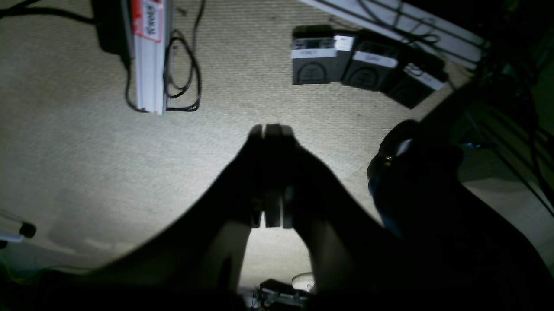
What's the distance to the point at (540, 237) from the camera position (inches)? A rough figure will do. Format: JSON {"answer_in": 41}
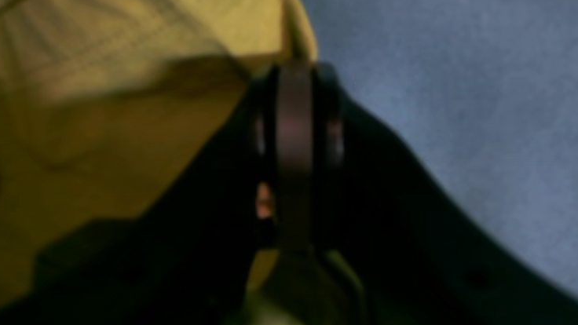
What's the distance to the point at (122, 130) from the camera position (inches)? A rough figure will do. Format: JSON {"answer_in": 4}
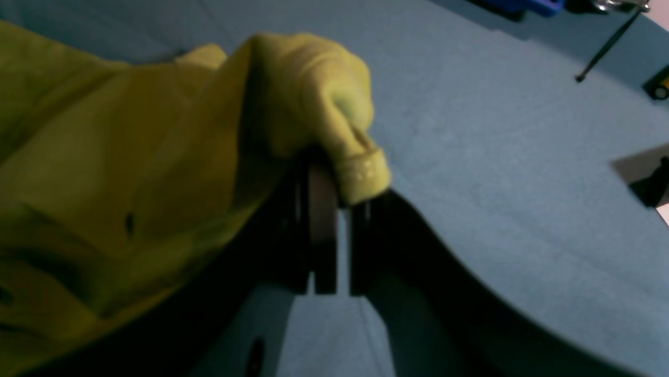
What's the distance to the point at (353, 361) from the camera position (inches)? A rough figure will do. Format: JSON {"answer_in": 8}
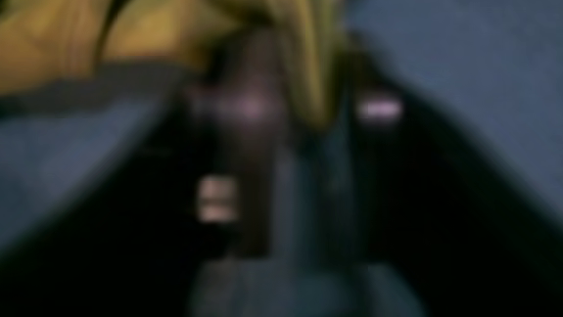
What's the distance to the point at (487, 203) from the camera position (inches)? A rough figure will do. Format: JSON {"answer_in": 3}
